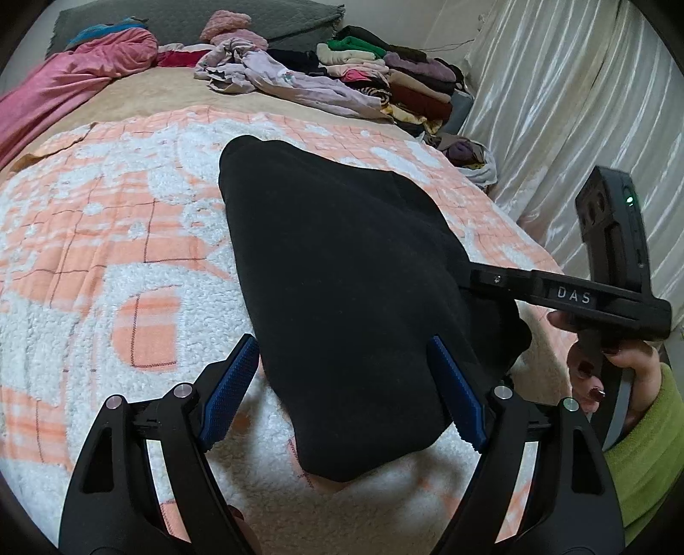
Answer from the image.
depth of point (478, 126): 1.466 m.
depth of point (417, 81): 1.328 m.
depth of point (402, 170): 0.433 m.
depth of point (323, 363): 0.114 m.
depth of point (532, 264): 0.366 m.
depth of point (410, 124): 1.473 m.
point-to-point distance point (537, 158)–point (478, 126): 0.571 m.
